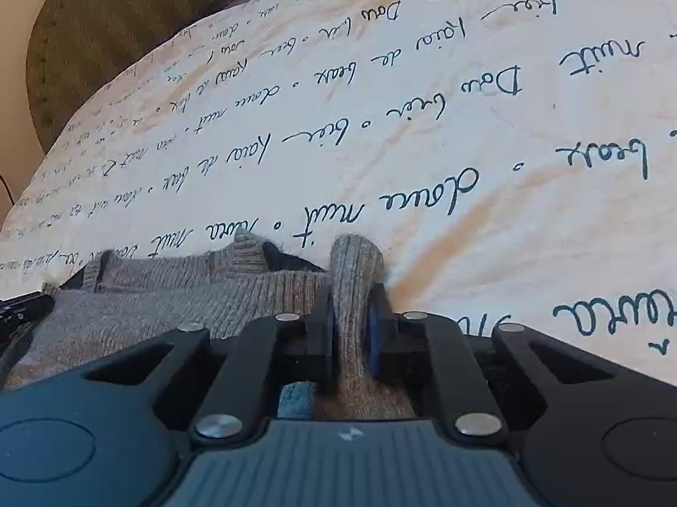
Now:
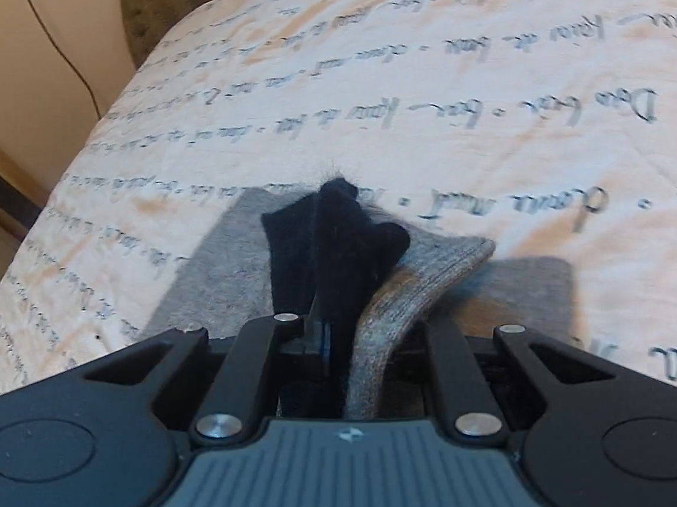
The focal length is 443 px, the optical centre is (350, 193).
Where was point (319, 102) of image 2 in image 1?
[201, 153]
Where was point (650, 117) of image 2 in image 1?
[517, 90]
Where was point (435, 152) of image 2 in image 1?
[306, 173]
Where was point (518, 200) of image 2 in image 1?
[389, 199]
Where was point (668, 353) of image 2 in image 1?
[575, 308]
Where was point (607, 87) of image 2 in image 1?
[471, 76]
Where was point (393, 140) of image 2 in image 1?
[266, 171]
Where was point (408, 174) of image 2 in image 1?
[281, 199]
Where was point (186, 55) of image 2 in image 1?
[87, 135]
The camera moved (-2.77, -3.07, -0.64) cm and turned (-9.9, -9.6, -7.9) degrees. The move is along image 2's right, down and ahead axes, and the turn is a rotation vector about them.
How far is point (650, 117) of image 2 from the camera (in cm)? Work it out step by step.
In image 1: (517, 90)
Lens distortion: too large to triangulate
Depth ≈ 17.9 cm
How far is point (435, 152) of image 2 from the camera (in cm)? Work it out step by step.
In image 1: (306, 173)
Lens distortion: small
Corrected for the turn = (306, 173) rotated by (9.9, 9.6, 7.9) degrees = (389, 94)
Disparity in y = 94 - 152 = -58 px
Pixels from centre = 94 - 193 = -99 px
Depth = (focal length · move down - pixels from centre · move ahead) / disparity = (443 · (-3.07) - (-99) · (-0.64)) / (-58) = (-1360.01 - 63.36) / (-58) = -1423.37 / (-58) = 24.5 cm
